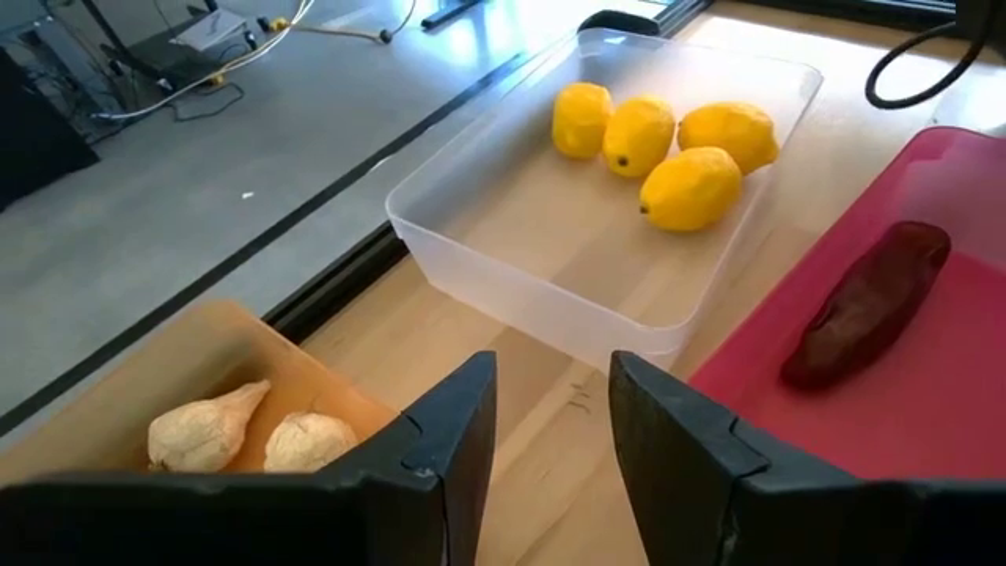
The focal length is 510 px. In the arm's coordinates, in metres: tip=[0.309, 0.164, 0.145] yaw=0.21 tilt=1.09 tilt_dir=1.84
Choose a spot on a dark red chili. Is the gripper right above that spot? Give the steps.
Dark red chili: pixel (865, 304)
Where the gripper would land: below the image
Offset right in the image ~ 0.159 m
Offset up in the image ~ 0.106 m
Image right, in the arm's axes = (cos(yaw), sin(yaw)) = (cos(0.21), sin(0.21)) = (0.978, 0.208)
Image up, in the arm's axes = (-sin(yaw), cos(yaw)) = (-0.208, 0.978)
Move = offset right * image right + offset up * image up = 0.159 * (0.978, 0.208) + 0.106 * (-0.208, 0.978) = (0.133, 0.137) m
New position = tip + move = (0.309, 0.164) + (0.133, 0.137) = (0.442, 0.301) m
Length of the move = sqrt(0.133**2 + 0.137**2) = 0.191 m
Lined up (within 0.02 m)? 0.191 >= 0.02, so no
